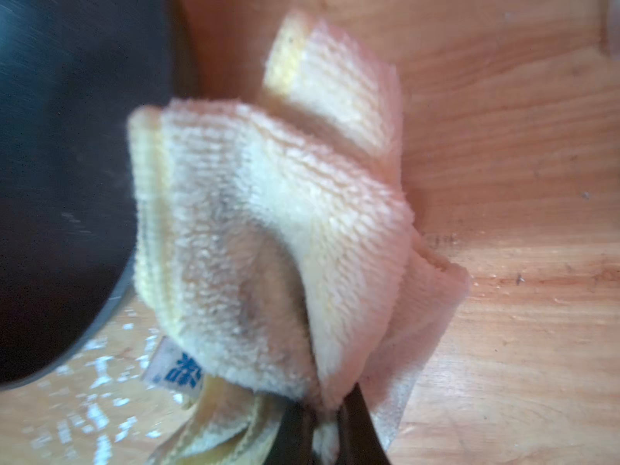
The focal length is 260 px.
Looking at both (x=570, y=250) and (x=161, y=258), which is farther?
(x=570, y=250)

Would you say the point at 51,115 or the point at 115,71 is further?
the point at 51,115

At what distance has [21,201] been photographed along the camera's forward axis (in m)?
0.258

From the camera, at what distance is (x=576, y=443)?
14.8cm

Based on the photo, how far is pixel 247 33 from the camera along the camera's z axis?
20.0cm

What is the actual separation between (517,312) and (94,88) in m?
0.359

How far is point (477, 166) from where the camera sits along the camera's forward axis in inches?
6.19

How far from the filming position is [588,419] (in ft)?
0.478

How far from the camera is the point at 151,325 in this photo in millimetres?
240

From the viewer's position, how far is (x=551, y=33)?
142mm

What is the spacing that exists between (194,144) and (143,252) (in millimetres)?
27

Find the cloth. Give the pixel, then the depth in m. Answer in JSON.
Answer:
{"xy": [268, 225], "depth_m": 0.068}

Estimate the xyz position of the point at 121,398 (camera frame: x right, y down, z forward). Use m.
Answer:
(-0.171, 0.142, 0.253)

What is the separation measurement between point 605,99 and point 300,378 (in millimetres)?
212

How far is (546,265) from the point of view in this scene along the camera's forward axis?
0.486 feet

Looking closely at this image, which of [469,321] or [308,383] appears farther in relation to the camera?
[469,321]

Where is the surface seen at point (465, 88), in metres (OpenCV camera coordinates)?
(0.099, -0.085, 0.157)

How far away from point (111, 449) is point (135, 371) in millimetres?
78
